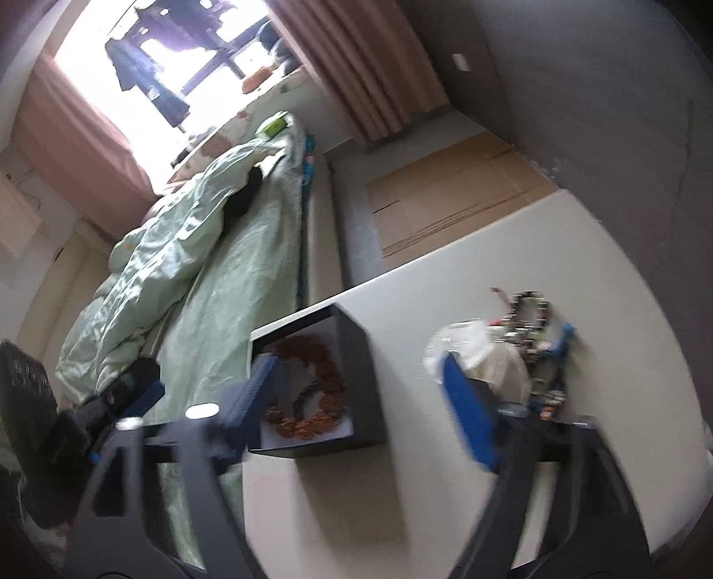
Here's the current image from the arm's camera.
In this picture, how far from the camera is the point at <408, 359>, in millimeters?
Depth: 237 mm.

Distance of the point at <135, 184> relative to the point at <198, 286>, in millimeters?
The distance is about 1484 mm.

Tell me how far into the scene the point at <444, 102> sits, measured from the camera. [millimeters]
It's about 1268 mm away.

